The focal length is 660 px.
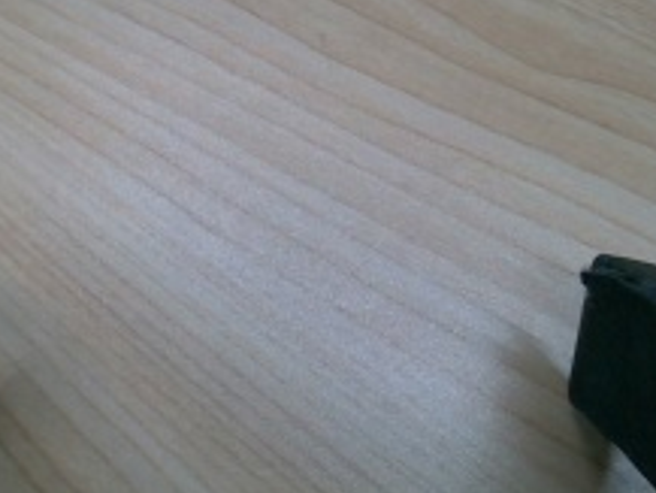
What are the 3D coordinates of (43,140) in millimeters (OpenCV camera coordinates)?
(-52, -20, 114)

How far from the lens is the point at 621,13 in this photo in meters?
0.148

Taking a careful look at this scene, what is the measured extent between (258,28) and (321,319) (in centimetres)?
6.3

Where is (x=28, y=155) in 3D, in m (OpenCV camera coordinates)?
(-0.054, -0.017, 0.112)

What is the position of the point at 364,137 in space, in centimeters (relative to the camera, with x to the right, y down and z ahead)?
(0.6, -2.0, 12.4)

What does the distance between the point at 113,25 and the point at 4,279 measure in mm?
58

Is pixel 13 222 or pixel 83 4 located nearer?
pixel 13 222

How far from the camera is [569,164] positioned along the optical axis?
128mm

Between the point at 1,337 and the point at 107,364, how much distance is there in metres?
0.018

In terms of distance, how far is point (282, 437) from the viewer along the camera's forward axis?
0.098 meters

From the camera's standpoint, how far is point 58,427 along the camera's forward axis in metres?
0.093

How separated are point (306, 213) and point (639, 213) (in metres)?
0.059

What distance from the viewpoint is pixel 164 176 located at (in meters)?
0.115

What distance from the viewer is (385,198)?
11.9cm

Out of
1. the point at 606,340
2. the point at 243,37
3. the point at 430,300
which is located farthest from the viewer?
the point at 243,37

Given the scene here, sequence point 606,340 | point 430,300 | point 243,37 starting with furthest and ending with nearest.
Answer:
point 243,37 → point 430,300 → point 606,340

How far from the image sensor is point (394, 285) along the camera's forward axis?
112 millimetres

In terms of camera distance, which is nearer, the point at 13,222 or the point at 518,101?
the point at 13,222

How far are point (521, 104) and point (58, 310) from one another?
0.094 meters

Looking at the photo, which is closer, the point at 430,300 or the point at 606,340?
the point at 606,340

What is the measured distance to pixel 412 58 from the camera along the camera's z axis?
135 mm

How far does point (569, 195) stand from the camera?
0.125 metres

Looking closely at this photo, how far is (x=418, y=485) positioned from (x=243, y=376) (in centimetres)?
3.0
